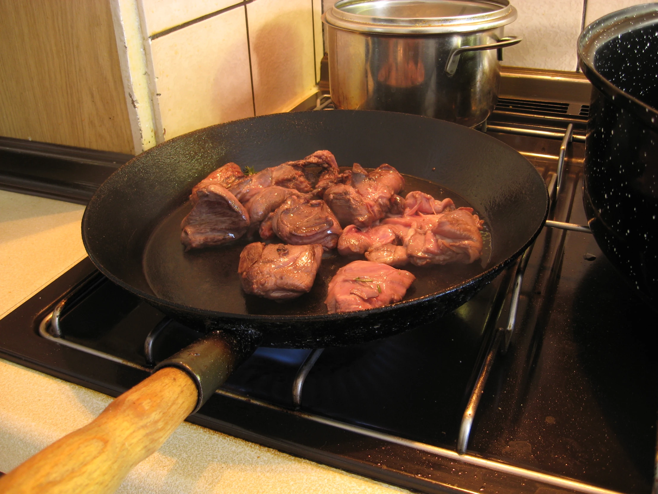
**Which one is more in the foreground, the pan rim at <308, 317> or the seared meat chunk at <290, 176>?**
Going with the pan rim.

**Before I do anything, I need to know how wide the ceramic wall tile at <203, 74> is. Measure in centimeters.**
The ceramic wall tile at <203, 74>: about 12.3 centimeters.

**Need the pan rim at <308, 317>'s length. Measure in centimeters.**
Roughly 23.2 centimeters.

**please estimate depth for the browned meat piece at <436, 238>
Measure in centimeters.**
47.6 centimeters, roughly.

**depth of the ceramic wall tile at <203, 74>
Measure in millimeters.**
The camera is 612 millimeters from the ceramic wall tile at <203, 74>.

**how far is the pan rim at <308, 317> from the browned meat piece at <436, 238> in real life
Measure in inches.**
Somewhere around 5.6 inches.

